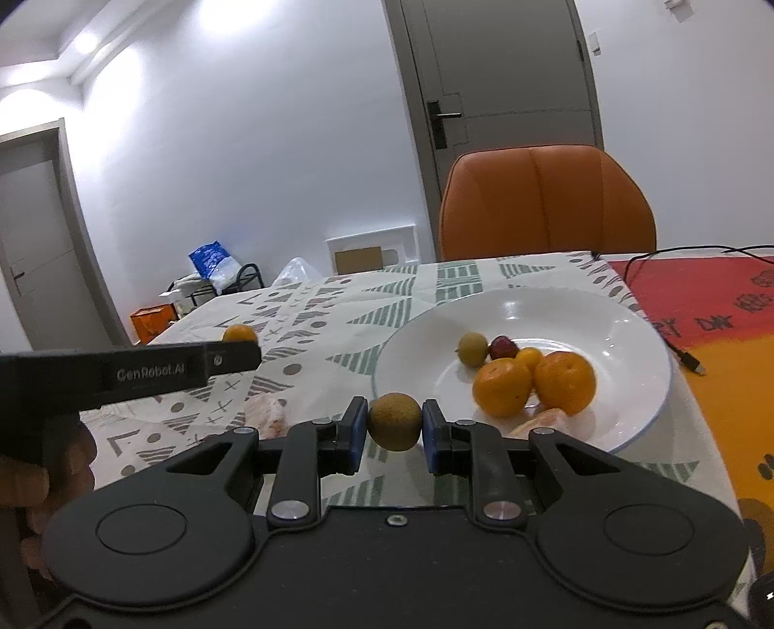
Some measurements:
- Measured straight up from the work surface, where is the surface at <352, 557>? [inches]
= 4.9
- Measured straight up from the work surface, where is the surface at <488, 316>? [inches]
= 0.9
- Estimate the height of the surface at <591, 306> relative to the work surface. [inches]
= 1.2
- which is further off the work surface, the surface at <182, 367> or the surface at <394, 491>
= surface at <182, 367>
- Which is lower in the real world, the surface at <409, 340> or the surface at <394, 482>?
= surface at <394, 482>
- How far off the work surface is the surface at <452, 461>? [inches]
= 3.8
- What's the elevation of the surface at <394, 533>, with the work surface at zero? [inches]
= 4.8
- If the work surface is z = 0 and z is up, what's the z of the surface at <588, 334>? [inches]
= 0.7
